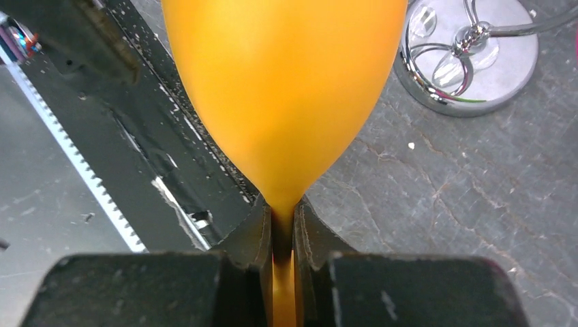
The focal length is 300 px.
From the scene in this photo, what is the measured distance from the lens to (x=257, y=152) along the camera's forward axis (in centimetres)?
9.5

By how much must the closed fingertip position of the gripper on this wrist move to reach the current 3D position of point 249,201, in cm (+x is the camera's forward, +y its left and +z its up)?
(15.8, 3.8, -2.2)

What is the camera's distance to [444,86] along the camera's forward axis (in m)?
0.298

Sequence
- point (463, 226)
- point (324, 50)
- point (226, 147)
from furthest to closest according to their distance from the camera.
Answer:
1. point (463, 226)
2. point (226, 147)
3. point (324, 50)

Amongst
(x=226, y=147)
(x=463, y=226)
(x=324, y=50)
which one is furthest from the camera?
(x=463, y=226)

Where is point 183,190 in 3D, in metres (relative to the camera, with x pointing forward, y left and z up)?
(0.309, 0.109, -0.027)

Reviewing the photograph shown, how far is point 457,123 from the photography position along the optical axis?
31.0cm

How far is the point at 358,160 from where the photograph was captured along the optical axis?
12.17 inches

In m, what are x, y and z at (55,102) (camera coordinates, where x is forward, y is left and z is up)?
(0.324, 0.258, 0.069)

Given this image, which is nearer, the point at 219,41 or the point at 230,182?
the point at 219,41

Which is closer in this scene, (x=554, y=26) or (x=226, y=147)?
(x=226, y=147)

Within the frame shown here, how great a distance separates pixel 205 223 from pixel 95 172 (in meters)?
0.131

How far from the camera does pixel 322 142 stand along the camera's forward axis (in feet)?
0.300

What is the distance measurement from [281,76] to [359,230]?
0.252 m

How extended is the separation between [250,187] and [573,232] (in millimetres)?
329

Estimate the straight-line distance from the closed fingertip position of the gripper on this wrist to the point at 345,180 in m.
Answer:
0.169

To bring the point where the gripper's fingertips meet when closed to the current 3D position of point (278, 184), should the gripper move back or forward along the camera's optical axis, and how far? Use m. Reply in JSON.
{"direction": "back", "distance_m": 0.045}

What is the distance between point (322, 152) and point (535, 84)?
345 millimetres

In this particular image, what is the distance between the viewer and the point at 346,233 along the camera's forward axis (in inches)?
11.85

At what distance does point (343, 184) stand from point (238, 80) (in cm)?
24.1

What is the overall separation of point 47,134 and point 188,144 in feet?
0.520

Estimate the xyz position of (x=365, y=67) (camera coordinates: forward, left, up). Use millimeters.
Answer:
(81, -21, 27)

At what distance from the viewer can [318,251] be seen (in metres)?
0.077

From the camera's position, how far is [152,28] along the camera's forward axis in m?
0.336

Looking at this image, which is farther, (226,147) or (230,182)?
(230,182)

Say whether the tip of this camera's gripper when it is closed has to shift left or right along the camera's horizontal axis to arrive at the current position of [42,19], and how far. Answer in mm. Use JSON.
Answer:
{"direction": "left", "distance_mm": 83}

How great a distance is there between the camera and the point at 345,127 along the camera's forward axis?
0.091m
